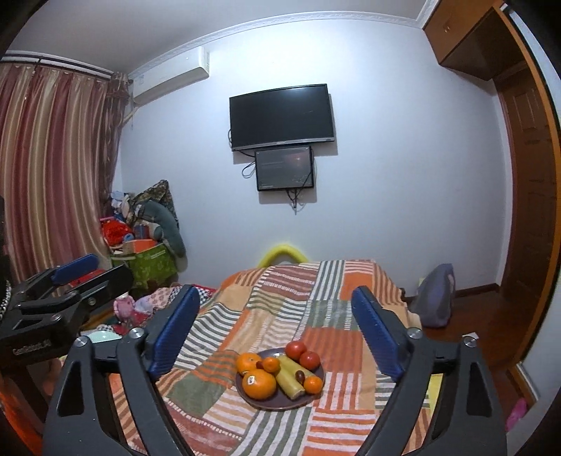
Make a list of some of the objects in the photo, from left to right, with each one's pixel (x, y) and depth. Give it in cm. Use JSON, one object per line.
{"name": "green storage bag", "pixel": [156, 263], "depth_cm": 155.1}
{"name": "white air conditioner", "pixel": [188, 67], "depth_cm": 130.0}
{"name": "orange fruit", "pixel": [245, 362], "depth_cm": 40.3}
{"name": "orange fruit", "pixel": [257, 384], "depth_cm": 33.5}
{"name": "orange fruit", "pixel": [271, 364], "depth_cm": 36.7}
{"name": "dark round plate", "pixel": [279, 401], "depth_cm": 32.8}
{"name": "small black monitor", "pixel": [286, 168], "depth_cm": 139.1}
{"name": "yellow-green corn cob", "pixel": [286, 381], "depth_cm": 34.9}
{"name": "yellow-green corn cob", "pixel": [291, 366], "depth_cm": 39.7}
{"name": "red tomato", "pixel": [294, 349], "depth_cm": 43.8}
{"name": "brown date fruit", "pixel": [299, 376], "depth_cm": 35.3}
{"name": "black wall-mounted television", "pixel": [303, 114], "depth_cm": 129.6}
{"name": "red tomato", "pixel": [310, 360], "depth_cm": 40.2}
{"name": "orange fruit", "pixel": [313, 384], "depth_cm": 32.8}
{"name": "gray bag", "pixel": [432, 302], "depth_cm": 111.9}

